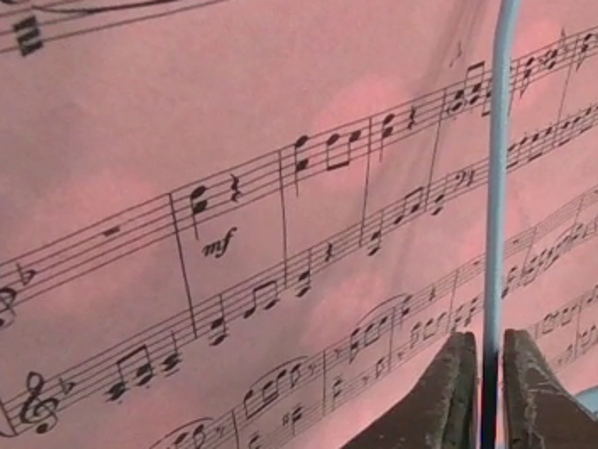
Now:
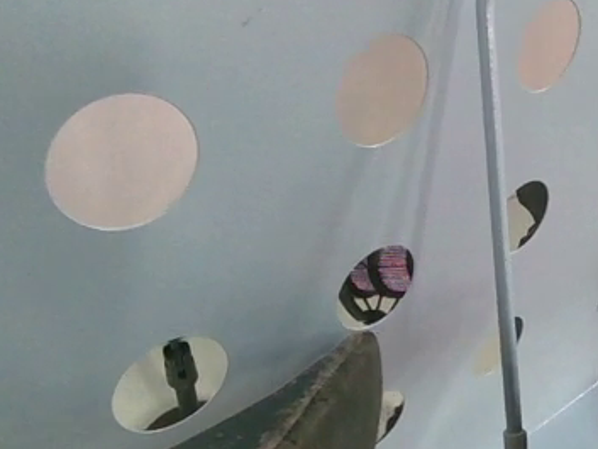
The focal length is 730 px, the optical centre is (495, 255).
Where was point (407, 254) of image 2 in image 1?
moved
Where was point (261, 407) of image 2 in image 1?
on the gripper
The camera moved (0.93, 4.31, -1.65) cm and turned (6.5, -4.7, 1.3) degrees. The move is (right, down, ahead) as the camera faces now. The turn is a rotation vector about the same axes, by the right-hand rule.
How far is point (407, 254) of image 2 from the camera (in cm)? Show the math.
In image 1: it moved, so can't triangulate
Estimated depth ~ 14.9 cm
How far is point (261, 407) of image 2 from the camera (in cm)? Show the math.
In image 1: it moves with the camera, so can't triangulate
Estimated depth ~ 9.9 cm
